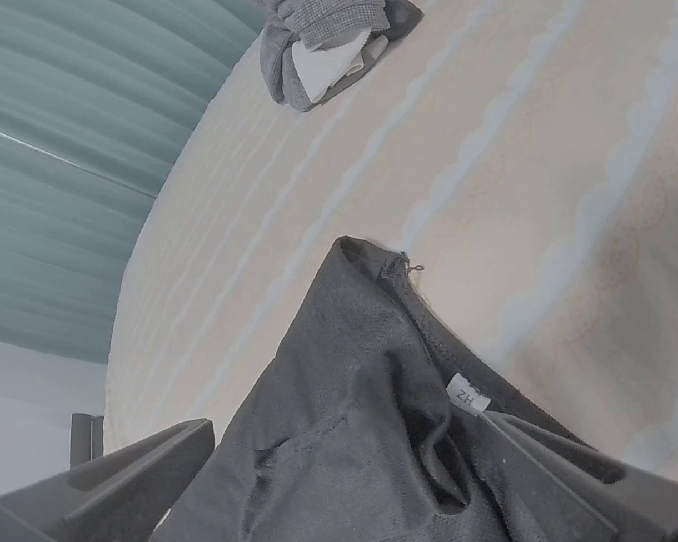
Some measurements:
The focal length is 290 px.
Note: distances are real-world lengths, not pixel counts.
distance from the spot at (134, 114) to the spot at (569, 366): 1.73 m
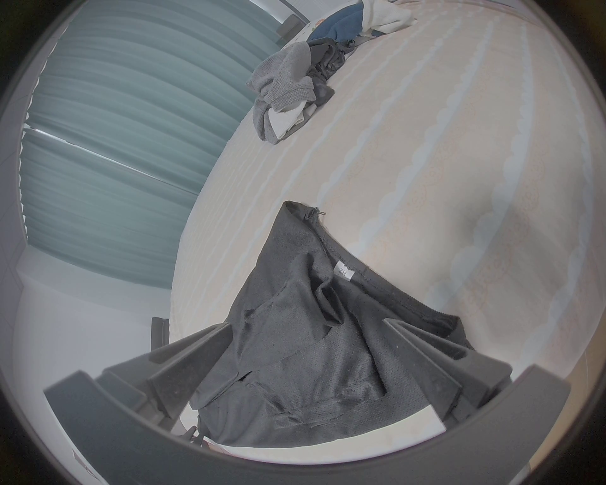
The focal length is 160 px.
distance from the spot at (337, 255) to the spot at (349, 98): 0.25 m
